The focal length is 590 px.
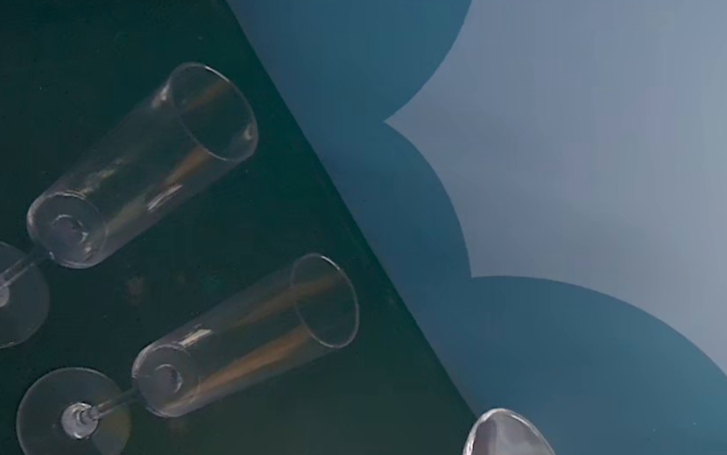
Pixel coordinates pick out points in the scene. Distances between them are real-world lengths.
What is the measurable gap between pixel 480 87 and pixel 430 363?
1.065 ft

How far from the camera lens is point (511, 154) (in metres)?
0.681

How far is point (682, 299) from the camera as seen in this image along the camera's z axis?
2.096 feet

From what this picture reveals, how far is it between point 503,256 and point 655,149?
0.735ft

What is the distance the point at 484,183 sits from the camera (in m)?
0.712

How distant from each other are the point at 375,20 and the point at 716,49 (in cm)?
37.1

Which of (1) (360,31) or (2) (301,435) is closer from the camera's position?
(2) (301,435)

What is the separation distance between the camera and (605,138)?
0.621 meters

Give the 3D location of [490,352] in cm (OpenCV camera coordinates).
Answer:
(18.1, 16.7, 80.0)

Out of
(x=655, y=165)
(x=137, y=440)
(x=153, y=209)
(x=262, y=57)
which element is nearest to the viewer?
(x=153, y=209)

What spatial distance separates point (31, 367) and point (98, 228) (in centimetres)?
14.1

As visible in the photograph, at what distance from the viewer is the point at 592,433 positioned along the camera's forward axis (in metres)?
0.765

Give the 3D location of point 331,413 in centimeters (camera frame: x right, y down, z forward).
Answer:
(-2.7, 17.7, 59.6)

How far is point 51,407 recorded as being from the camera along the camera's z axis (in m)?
0.424

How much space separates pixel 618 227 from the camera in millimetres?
648

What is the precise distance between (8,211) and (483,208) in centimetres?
47.3

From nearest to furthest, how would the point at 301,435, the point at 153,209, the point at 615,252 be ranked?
the point at 153,209, the point at 301,435, the point at 615,252

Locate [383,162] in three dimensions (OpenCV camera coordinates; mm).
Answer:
(32, -73, 771)

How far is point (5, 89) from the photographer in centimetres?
49.5

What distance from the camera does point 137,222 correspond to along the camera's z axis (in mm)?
339

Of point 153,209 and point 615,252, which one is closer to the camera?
point 153,209

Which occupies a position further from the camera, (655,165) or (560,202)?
(560,202)

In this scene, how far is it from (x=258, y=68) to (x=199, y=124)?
43.3cm
